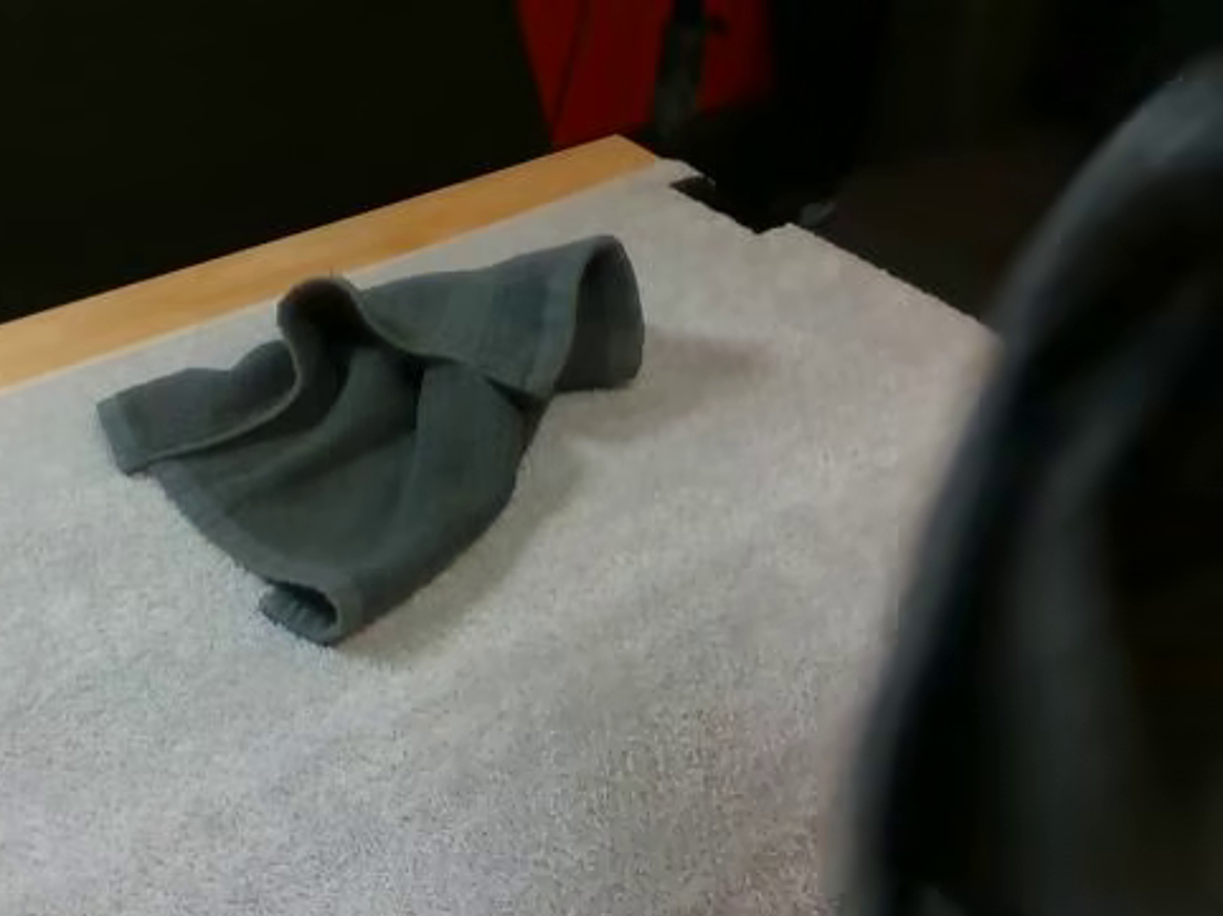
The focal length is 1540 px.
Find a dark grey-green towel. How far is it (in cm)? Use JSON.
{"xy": [346, 458], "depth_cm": 65.6}
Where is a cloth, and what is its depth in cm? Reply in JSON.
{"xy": [452, 889], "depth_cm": 49.7}
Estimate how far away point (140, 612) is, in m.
0.590
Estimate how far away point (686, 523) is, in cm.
64.1
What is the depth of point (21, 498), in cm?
63.9
